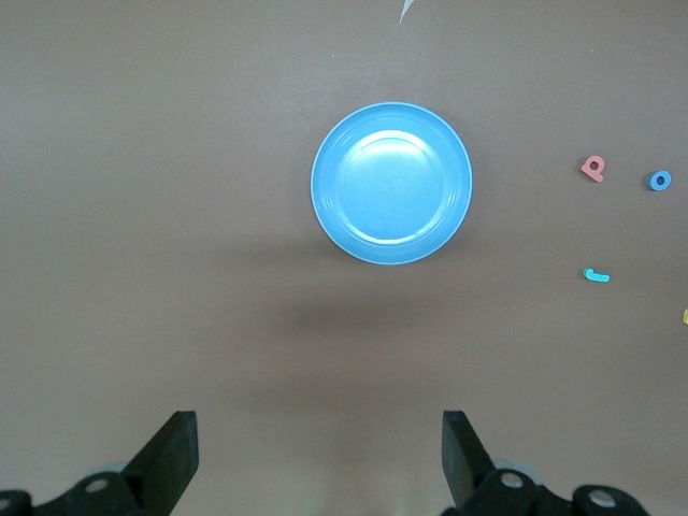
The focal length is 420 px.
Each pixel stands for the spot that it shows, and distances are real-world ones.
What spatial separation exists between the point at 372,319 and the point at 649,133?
42.3 cm

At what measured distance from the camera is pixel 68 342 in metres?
0.594

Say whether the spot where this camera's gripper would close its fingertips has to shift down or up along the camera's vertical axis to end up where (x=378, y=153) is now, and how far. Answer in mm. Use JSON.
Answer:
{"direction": "up", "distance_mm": 199}

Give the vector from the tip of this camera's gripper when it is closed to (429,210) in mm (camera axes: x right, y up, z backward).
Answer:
(115, 129, -368)

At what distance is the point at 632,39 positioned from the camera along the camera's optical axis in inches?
19.27

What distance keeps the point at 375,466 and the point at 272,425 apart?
170 mm

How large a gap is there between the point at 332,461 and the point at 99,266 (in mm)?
441

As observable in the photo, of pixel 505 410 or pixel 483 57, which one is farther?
pixel 505 410

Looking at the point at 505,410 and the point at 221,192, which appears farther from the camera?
the point at 505,410

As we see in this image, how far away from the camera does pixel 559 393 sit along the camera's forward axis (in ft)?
1.967

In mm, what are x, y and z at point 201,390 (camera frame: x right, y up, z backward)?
(-214, -188, -608)

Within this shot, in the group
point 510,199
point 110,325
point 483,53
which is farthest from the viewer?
point 110,325

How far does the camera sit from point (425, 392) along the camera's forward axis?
602 millimetres

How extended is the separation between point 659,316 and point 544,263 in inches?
7.20

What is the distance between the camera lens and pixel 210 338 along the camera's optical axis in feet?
1.930

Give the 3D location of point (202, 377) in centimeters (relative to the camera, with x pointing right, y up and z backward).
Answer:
(-21.0, -16.7, -60.3)

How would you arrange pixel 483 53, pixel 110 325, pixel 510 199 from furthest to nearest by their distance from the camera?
1. pixel 110 325
2. pixel 510 199
3. pixel 483 53

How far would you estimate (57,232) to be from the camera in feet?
1.825

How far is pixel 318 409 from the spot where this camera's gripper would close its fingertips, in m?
0.474

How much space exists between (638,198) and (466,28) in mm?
308

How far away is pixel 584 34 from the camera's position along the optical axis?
489 mm

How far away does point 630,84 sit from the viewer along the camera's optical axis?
0.501 metres

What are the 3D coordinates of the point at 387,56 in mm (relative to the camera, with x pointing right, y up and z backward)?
(48, 248, -499)

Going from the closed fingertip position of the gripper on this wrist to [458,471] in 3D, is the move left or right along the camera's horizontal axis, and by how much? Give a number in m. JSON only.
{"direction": "right", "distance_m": 0.045}

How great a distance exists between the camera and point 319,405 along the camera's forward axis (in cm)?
61.0

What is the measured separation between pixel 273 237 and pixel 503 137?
0.320 metres

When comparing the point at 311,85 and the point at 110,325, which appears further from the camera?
the point at 110,325
